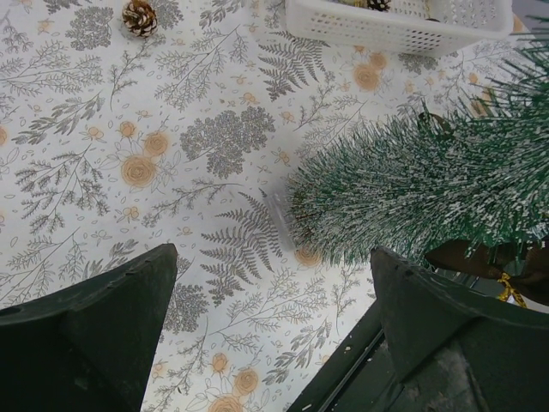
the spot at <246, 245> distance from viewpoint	425mm
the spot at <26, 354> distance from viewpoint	60mm
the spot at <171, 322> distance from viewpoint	385mm
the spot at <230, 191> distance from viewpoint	432mm
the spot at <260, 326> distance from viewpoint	410mm
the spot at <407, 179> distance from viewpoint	211mm
